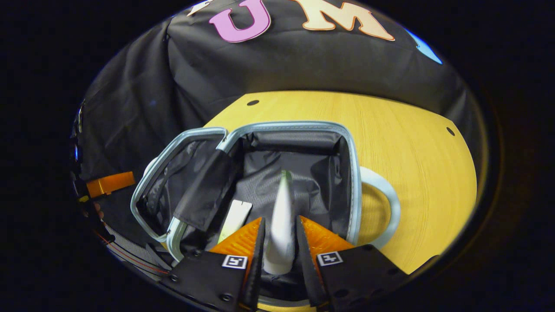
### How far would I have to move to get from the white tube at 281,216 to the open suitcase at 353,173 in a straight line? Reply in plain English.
Measured point to point, the white tube at 281,216 and the open suitcase at 353,173 are 4.7 inches apart.

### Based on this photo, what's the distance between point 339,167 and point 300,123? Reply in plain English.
The Euclidean distance from point 339,167 to point 300,123 measures 4.9 inches.

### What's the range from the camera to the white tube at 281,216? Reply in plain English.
The camera depth at the white tube at 281,216 is 5.0 inches.

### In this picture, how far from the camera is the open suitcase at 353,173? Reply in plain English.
The camera is separated from the open suitcase at 353,173 by 6.8 inches.

